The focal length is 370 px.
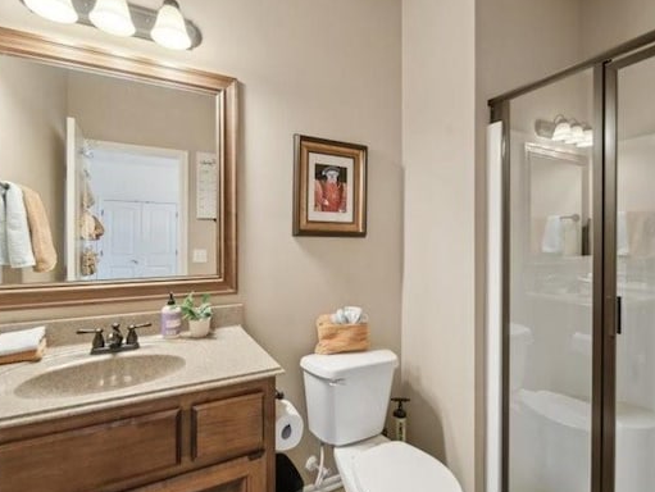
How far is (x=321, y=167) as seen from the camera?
1.78m

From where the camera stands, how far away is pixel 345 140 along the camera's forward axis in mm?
1855

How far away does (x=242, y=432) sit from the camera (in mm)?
1069

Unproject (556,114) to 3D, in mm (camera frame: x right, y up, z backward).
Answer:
(951, 543, -1524)

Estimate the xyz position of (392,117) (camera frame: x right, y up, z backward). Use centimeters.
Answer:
(35, 69, -199)

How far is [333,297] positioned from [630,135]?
1.35 m

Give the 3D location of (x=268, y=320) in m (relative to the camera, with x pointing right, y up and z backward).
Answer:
(-0.27, -0.35, -1.68)

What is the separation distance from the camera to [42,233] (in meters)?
1.32

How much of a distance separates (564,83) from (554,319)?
0.95m

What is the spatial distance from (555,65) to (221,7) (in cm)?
166

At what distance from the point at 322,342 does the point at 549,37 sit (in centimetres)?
191

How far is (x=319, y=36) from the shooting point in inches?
71.1

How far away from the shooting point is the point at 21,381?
1.02 meters

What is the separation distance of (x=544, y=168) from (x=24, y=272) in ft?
6.73

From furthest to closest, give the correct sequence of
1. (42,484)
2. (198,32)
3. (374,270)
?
(374,270) > (198,32) > (42,484)

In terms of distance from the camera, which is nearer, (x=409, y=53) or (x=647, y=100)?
(x=647, y=100)

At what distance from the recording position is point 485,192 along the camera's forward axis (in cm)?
161

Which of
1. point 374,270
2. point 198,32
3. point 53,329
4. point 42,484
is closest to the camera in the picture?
point 42,484

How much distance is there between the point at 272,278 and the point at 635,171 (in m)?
1.49

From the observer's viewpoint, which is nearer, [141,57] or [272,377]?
[272,377]

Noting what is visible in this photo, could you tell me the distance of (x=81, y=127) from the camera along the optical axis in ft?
4.56

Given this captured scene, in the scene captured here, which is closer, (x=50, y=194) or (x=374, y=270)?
(x=50, y=194)

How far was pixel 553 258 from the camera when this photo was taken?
1.54 m
